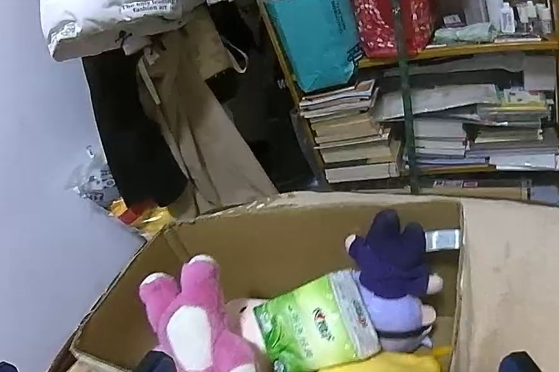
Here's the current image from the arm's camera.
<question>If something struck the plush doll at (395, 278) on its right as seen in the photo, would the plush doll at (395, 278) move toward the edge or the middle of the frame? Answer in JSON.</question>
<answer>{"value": "the middle"}</answer>
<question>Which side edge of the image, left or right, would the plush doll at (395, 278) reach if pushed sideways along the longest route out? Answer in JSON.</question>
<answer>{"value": "left"}</answer>
